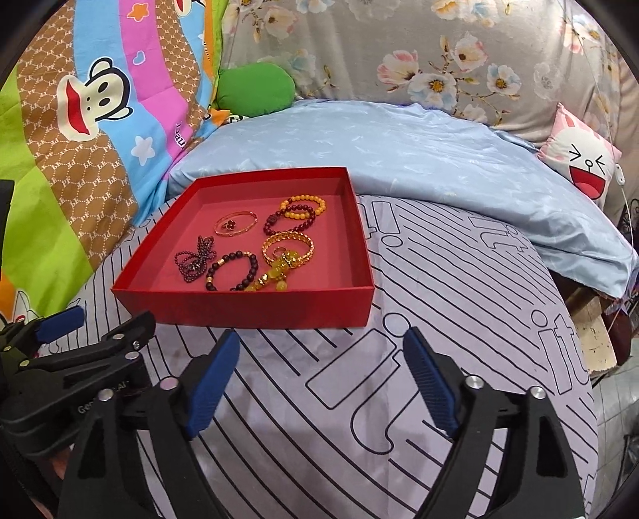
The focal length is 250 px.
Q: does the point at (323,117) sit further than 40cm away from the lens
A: yep
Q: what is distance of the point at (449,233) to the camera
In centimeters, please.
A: The point at (449,233) appears at a camera distance of 30.0cm.
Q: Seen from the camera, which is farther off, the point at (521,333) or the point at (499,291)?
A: In terms of distance to the camera, between the point at (521,333) and the point at (499,291) the larger belongs to the point at (499,291).
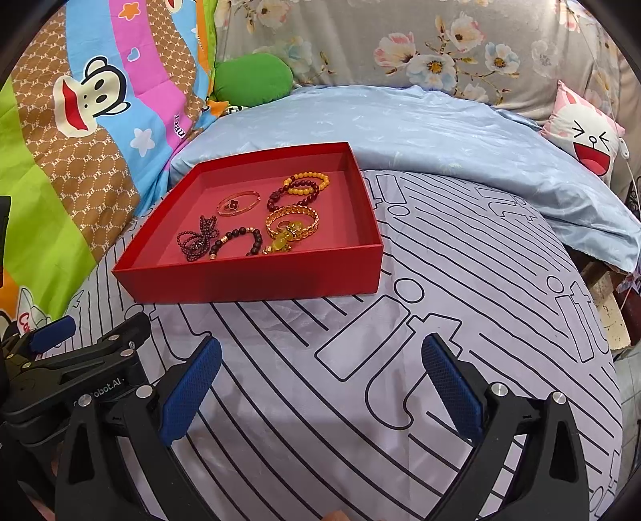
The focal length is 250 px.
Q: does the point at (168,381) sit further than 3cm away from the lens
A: yep
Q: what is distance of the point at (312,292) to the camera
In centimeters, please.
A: The point at (312,292) appears at a camera distance of 19.1cm.
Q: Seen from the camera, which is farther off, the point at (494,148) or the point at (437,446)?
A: In terms of distance to the camera, between the point at (494,148) and the point at (437,446) the larger belongs to the point at (494,148).
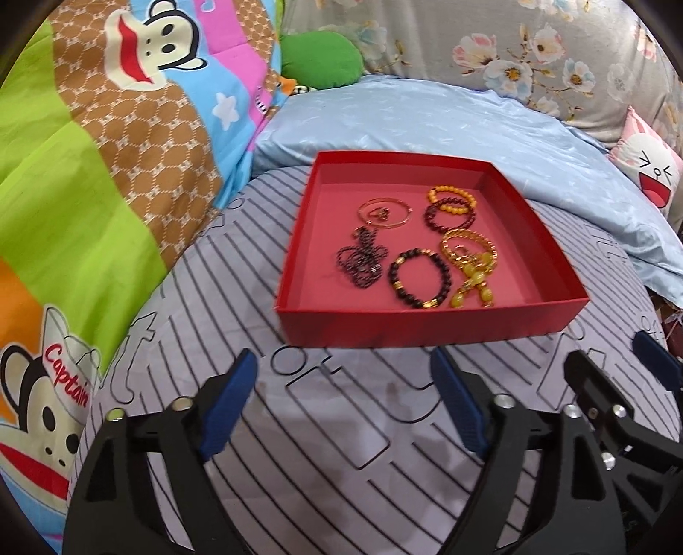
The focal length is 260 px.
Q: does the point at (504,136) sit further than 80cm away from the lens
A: nope
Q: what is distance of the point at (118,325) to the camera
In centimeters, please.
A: The point at (118,325) appears at a camera distance of 18.7cm.
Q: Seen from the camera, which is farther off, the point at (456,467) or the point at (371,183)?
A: In terms of distance to the camera, between the point at (456,467) and the point at (371,183) the larger belongs to the point at (371,183).
